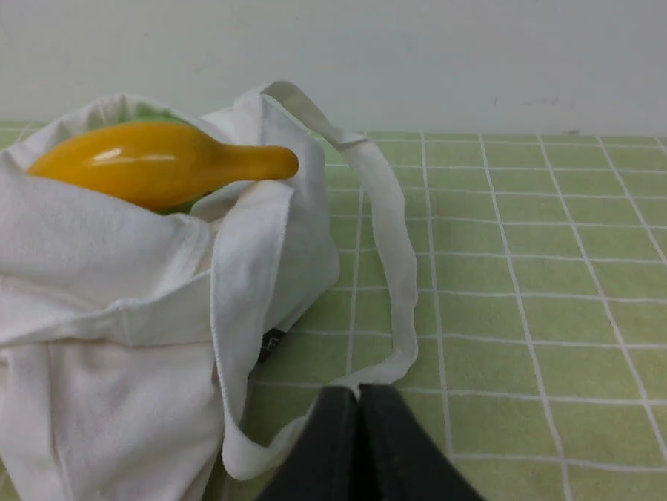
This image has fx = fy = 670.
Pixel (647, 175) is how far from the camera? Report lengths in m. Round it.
0.54 m.

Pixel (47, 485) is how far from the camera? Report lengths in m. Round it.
0.22 m.

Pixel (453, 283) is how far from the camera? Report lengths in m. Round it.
0.42 m.

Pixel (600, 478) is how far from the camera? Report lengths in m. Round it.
0.31 m.

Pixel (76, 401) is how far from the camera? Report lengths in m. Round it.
0.22 m.

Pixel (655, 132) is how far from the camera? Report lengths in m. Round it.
0.59 m.

